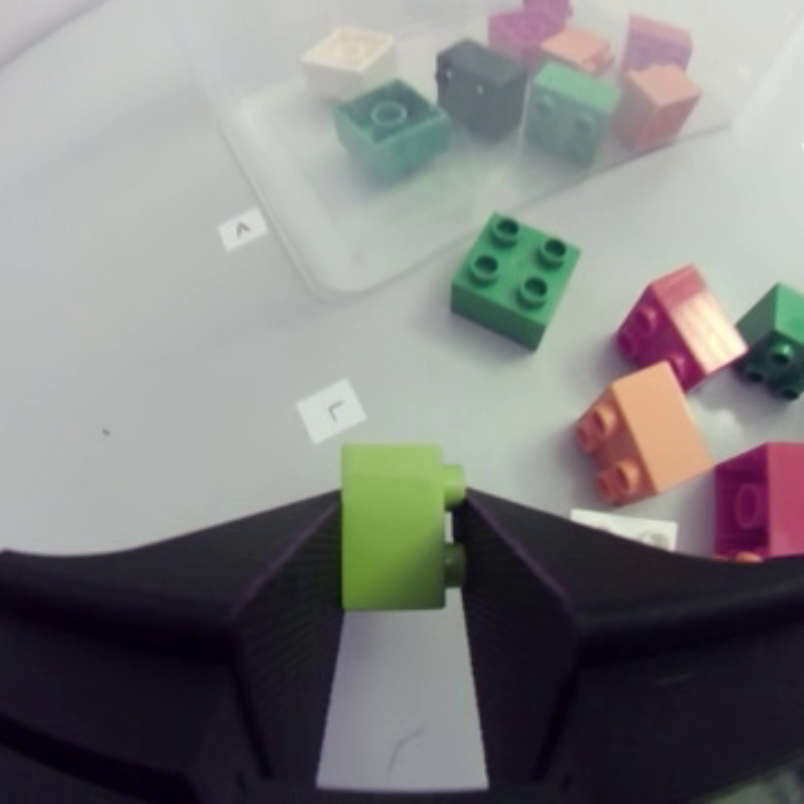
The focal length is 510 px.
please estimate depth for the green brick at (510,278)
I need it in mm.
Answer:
149 mm
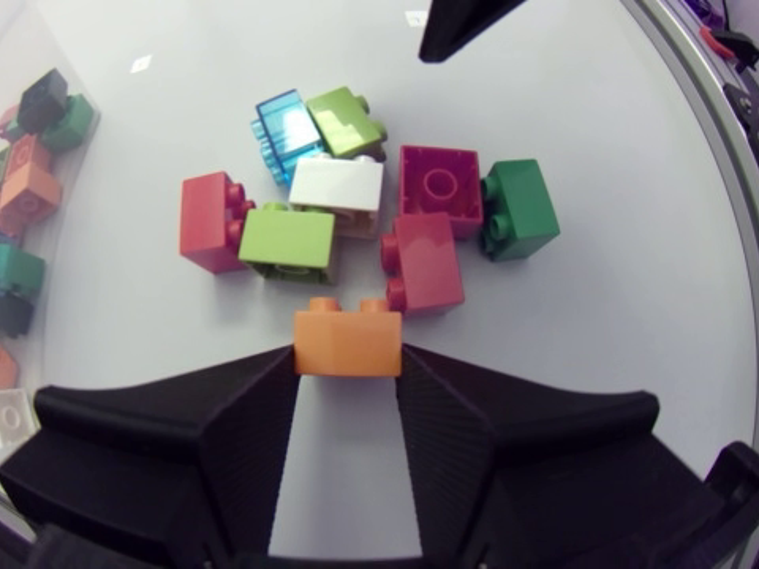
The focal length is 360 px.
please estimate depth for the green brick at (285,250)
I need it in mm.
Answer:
119 mm
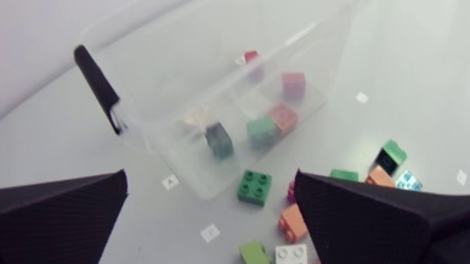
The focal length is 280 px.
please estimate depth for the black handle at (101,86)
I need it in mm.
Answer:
192 mm
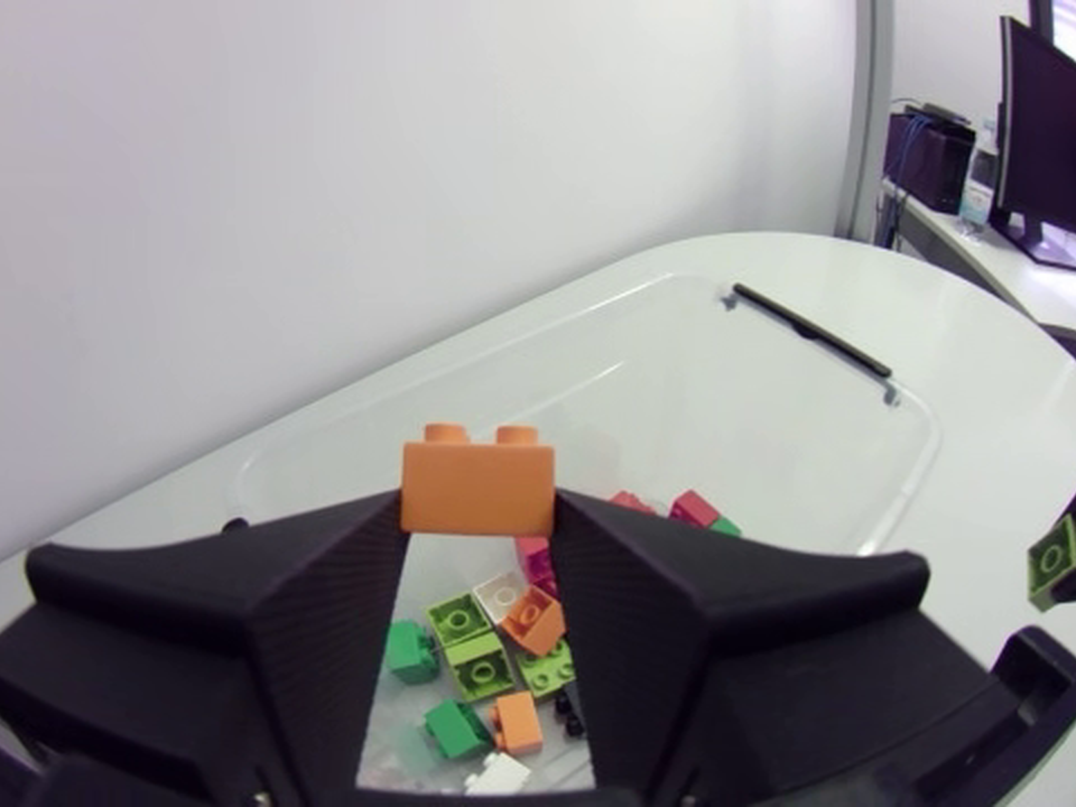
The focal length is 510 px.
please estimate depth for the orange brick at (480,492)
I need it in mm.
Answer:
94 mm
